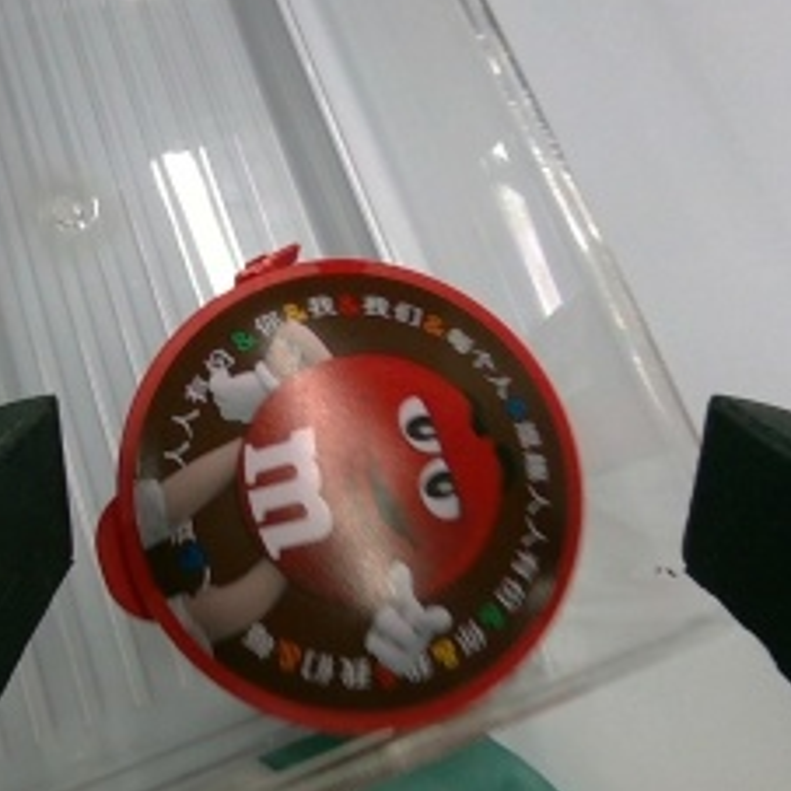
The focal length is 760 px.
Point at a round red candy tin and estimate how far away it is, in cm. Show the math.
Pixel: (344, 519)
Opposite edges: (140, 390), (559, 599)
Size in the image = √((559 - 140)² + (599 - 390)²) = 468 px
Actual size ≈ 6.2 cm
Depth = focal length × actual size / size in the image = 760 × 6.2 / 468 = 10.1 cm
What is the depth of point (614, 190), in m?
0.219
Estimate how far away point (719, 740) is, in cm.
17.5
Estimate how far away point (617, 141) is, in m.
0.225
